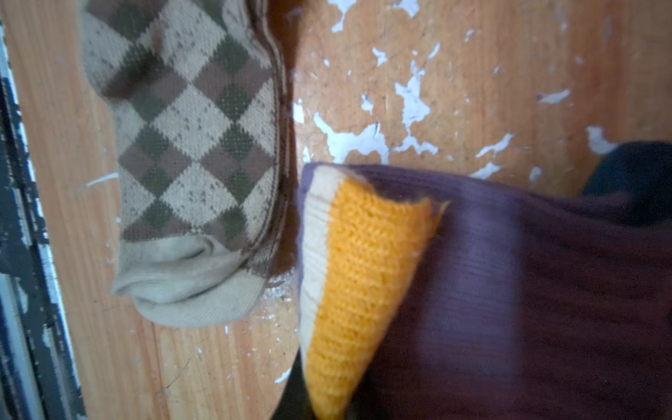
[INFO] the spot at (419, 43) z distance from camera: 0.085 m
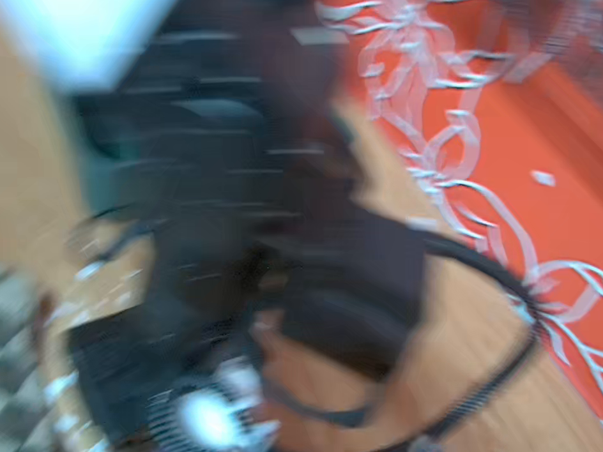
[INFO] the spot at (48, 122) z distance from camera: 0.460 m
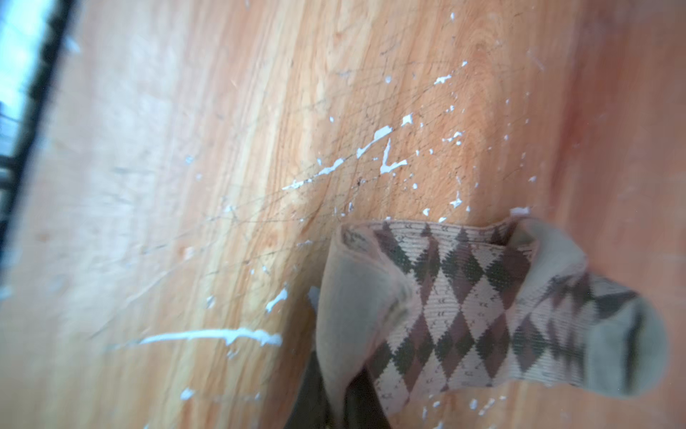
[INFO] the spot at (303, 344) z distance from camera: 0.108 m
